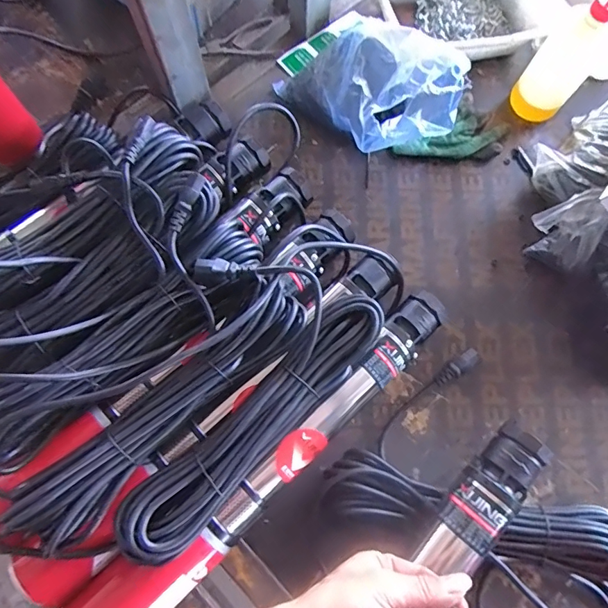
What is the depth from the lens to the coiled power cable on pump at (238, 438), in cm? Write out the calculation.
Edges: (376, 301), (124, 554)
Actual size across the view ≈ 36.3 cm
Size in the image = sqrt((376 - 124)^2 + (554 - 301)^2) = 357 px
Focal length ≈ 450 px
Distance from the camera = focal length * actual size / size in the image = 450 * 36.3 / 357 = 45.8 cm
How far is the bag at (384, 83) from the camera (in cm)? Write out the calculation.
Edges: (326, 47), (453, 128)
Actual size across the view ≈ 20.8 cm
Size in the image = sqrt((453 - 326)^2 + (128 - 47)^2) = 151 px
Distance from the camera = focal length * actual size / size in the image = 450 * 20.8 / 151 = 62.0 cm
